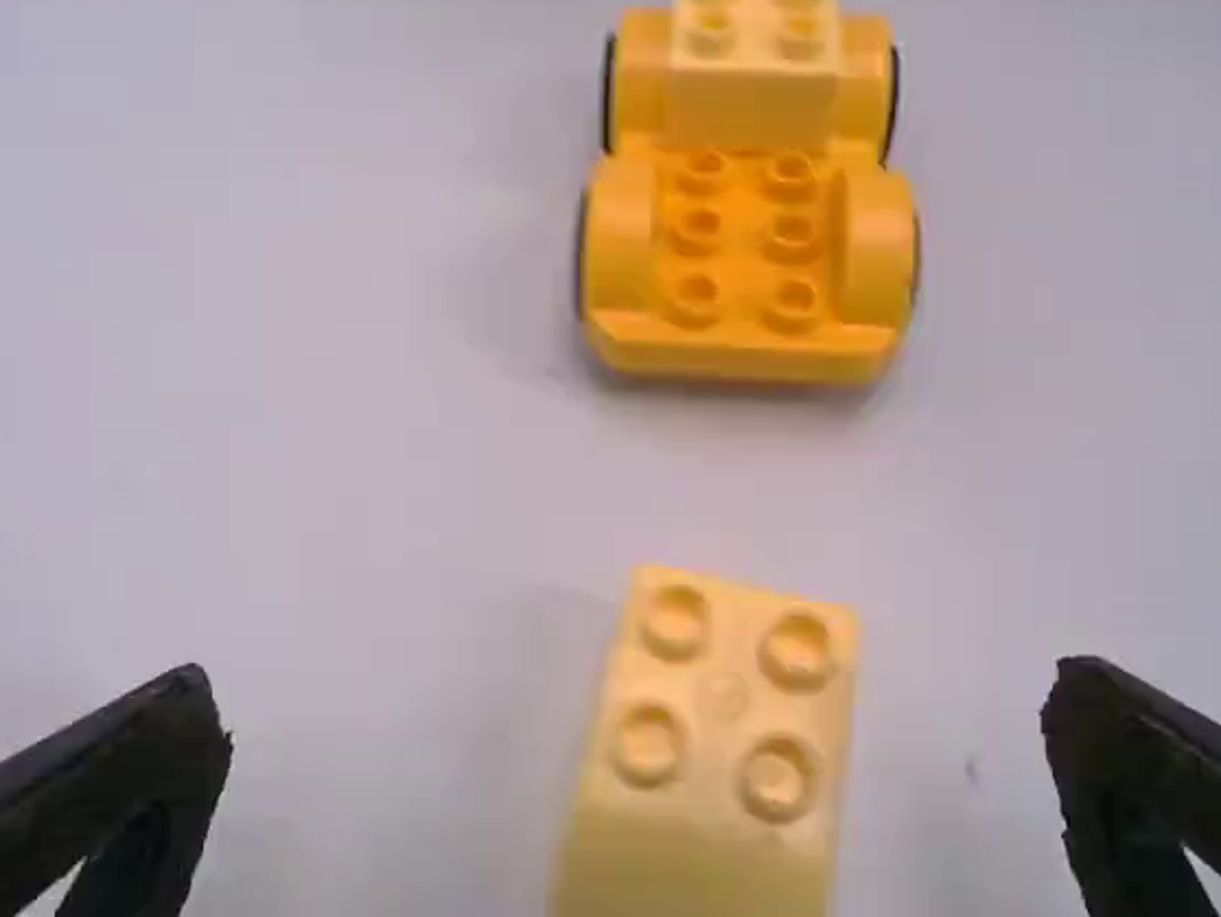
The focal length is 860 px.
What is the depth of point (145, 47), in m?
0.226
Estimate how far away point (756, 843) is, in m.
0.096
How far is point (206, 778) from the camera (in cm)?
9.1
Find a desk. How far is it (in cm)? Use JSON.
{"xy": [289, 395], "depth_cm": 16.3}
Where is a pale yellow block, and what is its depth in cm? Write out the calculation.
Position in the image: (707, 830)
Edges: (590, 738), (843, 776)
Size in the image = √((843 − 590)² + (776 − 738)²) = 256 px
Real size ≈ 3.0 cm
Depth = focal length × real size ÷ size in the image = 860 × 3.0 ÷ 256 = 10.1 cm
